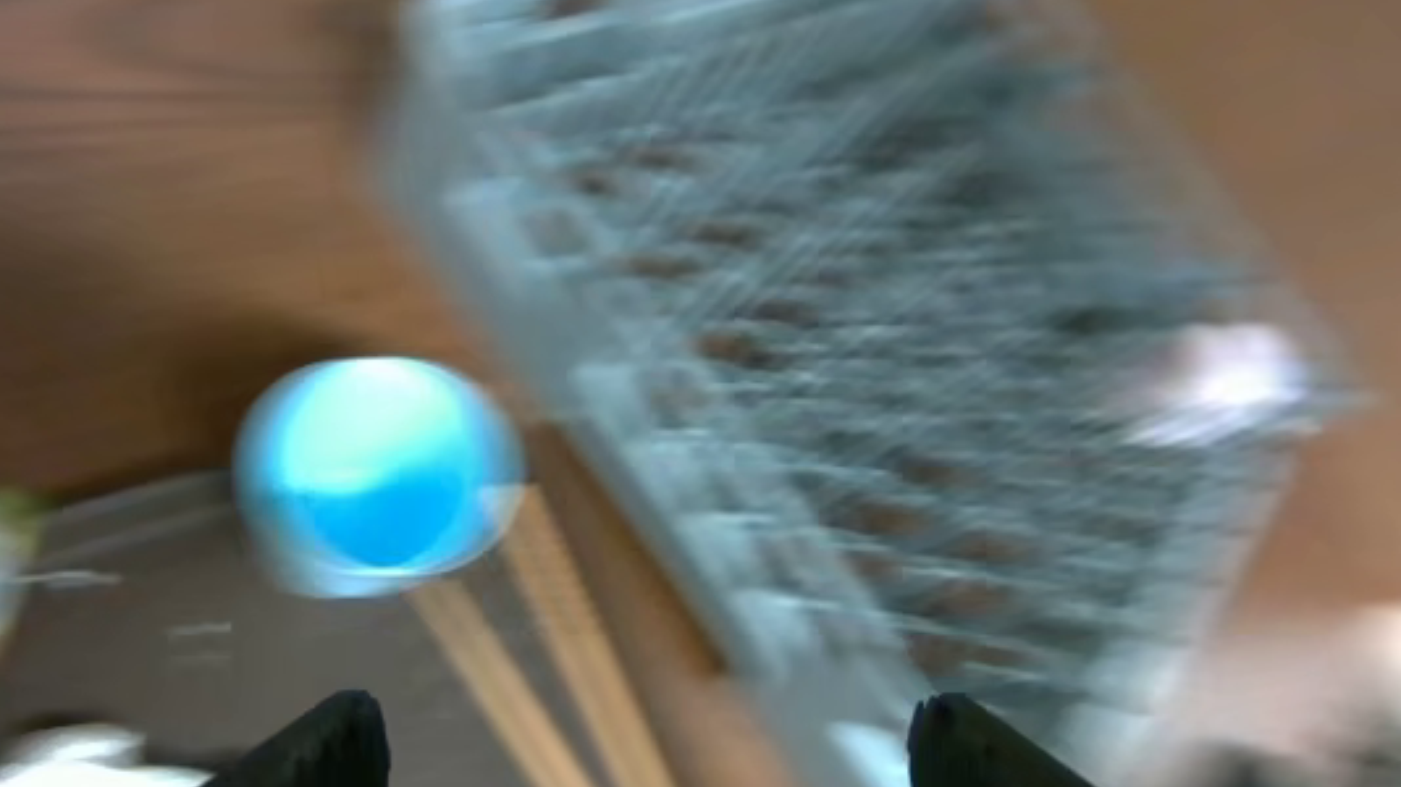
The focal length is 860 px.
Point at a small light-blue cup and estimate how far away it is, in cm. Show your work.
Location: (379, 452)
Edges: (335, 361), (421, 581)
Apparent size = √((421 − 335)² + (581 − 361)²) = 236 px
Real size ≈ 7.8 cm
Distance = focal length × real size ÷ apparent size = 860 × 7.8 ÷ 236 = 28.4 cm
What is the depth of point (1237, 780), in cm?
55.0
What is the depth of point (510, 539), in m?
0.38
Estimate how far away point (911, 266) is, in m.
0.56
